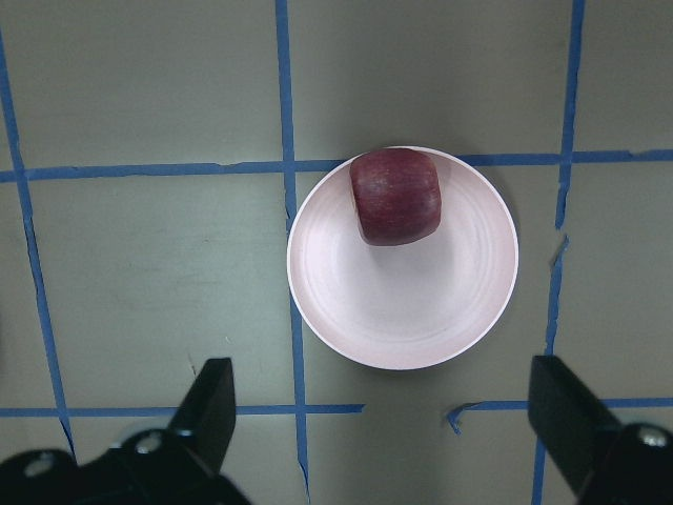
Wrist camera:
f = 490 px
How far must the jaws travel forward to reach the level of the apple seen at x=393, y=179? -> 0.212 metres
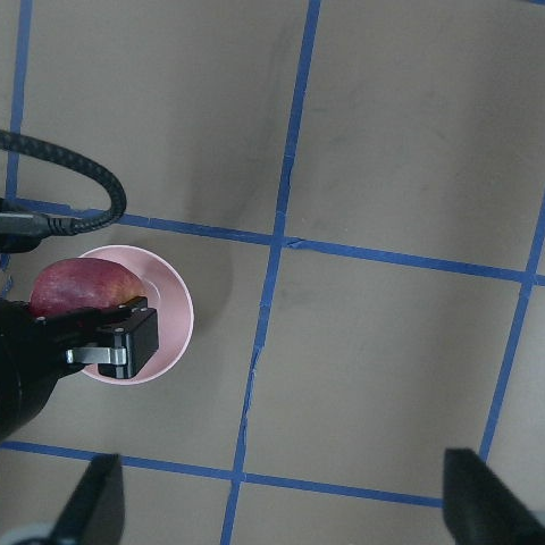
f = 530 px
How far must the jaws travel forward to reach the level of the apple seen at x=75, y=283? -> 0.184 metres
